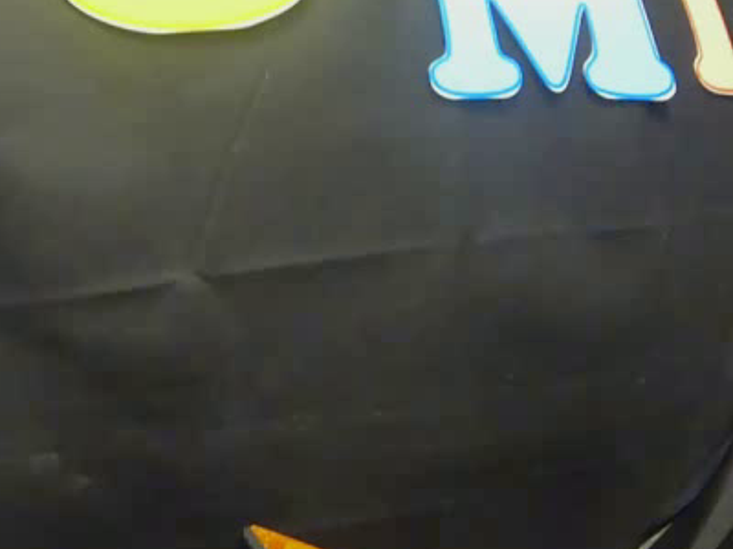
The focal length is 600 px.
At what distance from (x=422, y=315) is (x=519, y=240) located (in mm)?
162

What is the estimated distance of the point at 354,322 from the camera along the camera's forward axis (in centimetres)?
66.8

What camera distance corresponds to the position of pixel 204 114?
22.22 inches

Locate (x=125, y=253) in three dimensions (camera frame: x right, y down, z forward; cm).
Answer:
(-23.2, -2.5, 54.7)

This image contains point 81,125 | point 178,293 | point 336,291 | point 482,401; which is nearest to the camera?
point 81,125

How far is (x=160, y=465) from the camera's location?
605 millimetres

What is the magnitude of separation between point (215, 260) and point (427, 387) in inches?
12.37

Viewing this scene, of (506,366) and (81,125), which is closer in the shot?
(81,125)

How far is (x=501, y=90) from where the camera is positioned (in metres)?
0.677

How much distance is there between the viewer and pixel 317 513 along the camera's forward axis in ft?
2.309

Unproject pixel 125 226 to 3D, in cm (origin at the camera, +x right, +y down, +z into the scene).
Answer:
(-22.9, -5.5, 54.3)

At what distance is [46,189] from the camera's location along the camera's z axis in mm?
499

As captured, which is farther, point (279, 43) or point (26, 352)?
point (279, 43)

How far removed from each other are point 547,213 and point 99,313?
0.540 m

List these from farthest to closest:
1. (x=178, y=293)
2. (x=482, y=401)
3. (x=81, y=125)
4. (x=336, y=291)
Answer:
(x=482, y=401)
(x=336, y=291)
(x=178, y=293)
(x=81, y=125)

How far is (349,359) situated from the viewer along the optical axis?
0.674 meters

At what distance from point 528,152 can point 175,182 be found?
420 millimetres

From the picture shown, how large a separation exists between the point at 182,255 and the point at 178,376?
0.480 ft

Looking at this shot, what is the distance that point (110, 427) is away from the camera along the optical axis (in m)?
0.573

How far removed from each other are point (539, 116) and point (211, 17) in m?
0.401

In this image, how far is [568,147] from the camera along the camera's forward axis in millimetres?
717

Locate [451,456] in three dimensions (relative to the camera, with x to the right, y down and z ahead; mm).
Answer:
(128, 262, 758)
